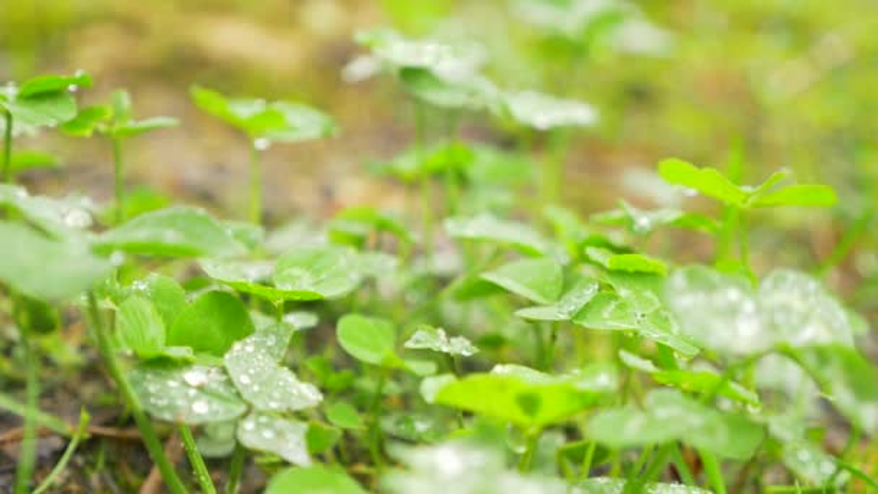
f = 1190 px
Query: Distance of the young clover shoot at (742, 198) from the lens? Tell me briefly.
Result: Close to 160 millimeters.
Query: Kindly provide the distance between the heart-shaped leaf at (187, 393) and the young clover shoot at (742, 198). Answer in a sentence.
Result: I'd say 77 millimeters.
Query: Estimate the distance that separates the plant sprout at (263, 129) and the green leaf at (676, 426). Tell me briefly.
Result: roughly 89 millimeters
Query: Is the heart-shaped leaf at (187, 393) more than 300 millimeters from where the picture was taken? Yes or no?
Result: No.
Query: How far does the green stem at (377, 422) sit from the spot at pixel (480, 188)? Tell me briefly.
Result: Approximately 78 millimeters.
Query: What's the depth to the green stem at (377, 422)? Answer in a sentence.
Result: The camera is 155 millimeters from the green stem at (377, 422).
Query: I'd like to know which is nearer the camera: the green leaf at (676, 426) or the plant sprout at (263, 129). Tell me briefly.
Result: The green leaf, by the look of it.
